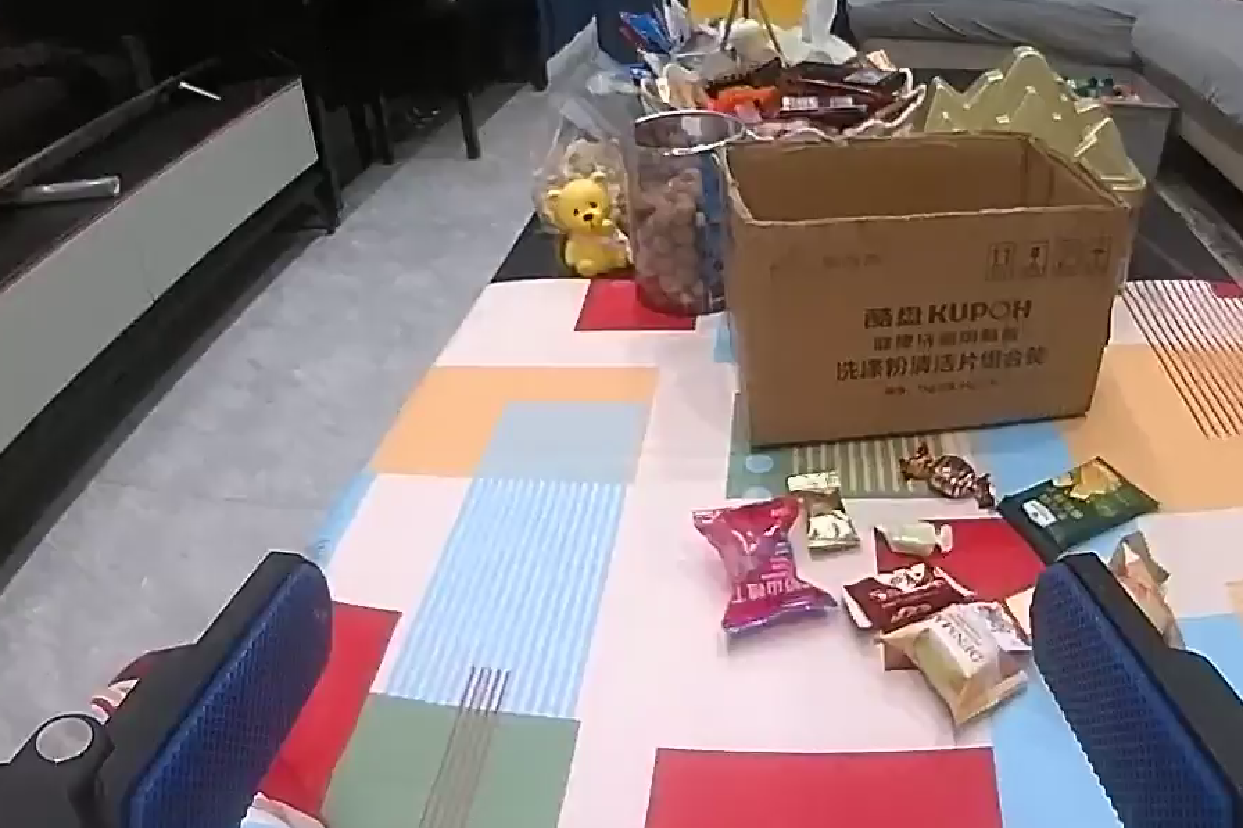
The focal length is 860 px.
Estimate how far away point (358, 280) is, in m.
1.704
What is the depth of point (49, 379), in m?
1.046
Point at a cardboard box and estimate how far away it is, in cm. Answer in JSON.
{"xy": [910, 285], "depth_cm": 46.1}
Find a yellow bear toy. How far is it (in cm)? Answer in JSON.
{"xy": [594, 247], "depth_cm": 74.0}
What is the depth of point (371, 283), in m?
1.687
